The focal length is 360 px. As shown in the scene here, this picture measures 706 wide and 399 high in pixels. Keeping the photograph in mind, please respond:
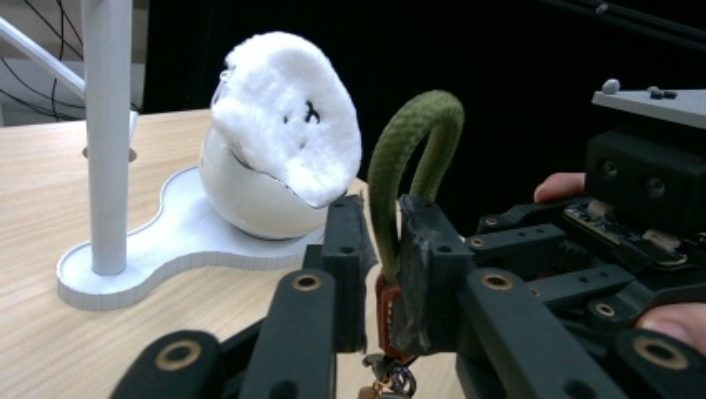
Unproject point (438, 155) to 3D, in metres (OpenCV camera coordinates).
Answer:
(0.026, -0.013, 0.109)

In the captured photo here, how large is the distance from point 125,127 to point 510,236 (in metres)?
0.210

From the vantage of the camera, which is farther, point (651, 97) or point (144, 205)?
point (144, 205)

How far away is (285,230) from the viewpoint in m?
0.300

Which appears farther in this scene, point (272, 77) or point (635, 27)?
point (635, 27)

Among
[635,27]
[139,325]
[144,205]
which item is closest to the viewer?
[139,325]

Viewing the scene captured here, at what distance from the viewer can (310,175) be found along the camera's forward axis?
1.016ft

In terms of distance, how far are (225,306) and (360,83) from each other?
860 millimetres

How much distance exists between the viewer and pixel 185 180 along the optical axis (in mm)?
366

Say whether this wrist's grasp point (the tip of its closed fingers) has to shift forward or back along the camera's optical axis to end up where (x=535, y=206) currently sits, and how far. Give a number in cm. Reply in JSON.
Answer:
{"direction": "forward", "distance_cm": 6.5}

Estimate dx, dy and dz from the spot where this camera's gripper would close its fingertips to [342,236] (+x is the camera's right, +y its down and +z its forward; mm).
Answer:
(-13, 2, -29)

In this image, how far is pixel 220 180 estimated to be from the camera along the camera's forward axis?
279mm

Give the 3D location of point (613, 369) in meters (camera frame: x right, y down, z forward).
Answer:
(0.041, 0.027, 0.056)

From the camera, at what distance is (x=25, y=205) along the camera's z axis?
29.1 cm

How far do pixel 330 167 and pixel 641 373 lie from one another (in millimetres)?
284

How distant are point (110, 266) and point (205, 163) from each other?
10.0cm

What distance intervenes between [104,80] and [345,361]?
0.756ft

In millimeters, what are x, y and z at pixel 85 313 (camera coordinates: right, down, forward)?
(-170, 74, 229)

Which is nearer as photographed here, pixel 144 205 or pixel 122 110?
pixel 122 110

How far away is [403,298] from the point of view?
0.093 m

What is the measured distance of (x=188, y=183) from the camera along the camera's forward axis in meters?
0.362

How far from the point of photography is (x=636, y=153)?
14.1 cm

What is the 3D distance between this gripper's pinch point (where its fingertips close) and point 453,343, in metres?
0.043

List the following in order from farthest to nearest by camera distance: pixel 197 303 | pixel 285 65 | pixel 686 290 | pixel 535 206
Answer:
pixel 285 65
pixel 197 303
pixel 535 206
pixel 686 290

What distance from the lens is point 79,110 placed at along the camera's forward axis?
1.670 meters

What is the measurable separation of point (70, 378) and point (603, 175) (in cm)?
28.8

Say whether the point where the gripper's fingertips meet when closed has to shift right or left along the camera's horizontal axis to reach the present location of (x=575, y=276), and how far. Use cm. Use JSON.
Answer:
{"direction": "right", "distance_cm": 7.1}
